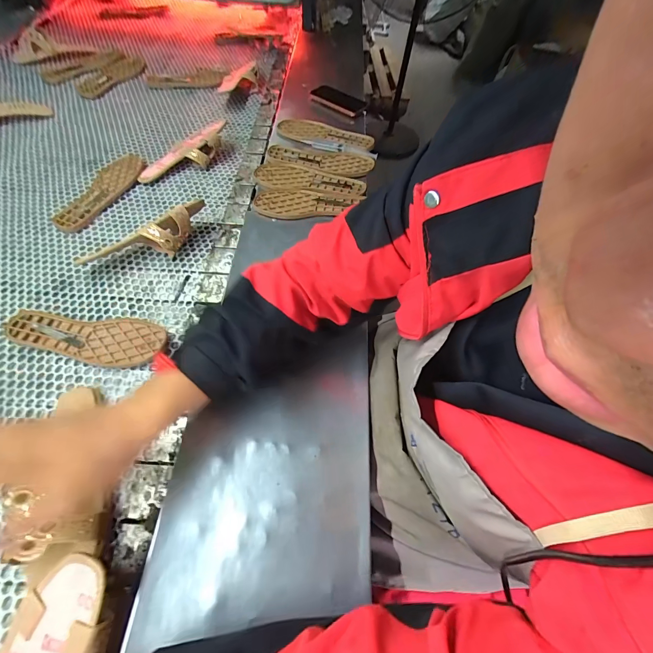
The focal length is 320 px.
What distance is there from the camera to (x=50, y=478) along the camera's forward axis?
0.27m

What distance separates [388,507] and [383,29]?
2797mm

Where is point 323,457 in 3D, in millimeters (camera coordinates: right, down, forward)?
(-4, 172, 416)

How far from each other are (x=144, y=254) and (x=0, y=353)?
0.858 feet

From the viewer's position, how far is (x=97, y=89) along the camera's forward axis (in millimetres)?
892

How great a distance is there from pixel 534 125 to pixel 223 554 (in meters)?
0.48

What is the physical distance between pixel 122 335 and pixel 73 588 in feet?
1.06

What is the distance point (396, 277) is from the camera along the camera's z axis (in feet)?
1.09

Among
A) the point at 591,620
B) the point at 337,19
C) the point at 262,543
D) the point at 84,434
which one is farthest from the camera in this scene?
the point at 337,19

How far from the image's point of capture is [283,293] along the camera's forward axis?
382 millimetres

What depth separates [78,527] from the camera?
1.139 feet

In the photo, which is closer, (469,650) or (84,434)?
(469,650)

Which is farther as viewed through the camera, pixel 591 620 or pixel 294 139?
pixel 294 139

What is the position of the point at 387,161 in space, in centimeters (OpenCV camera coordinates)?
(34.0, -91.9, 176.6)

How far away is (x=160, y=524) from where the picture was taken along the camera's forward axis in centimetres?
36.5

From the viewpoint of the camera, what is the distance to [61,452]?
11.17 inches

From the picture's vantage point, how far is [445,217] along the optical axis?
22.9 cm

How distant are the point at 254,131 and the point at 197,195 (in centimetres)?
28.3

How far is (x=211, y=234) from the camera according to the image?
634 mm

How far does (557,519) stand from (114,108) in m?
1.22

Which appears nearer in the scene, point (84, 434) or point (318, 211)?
point (84, 434)

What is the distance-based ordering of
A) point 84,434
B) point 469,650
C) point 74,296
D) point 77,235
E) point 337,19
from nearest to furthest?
point 469,650 < point 84,434 < point 74,296 < point 77,235 < point 337,19

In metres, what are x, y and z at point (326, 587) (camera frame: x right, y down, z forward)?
(0.000, 0.288, 0.350)
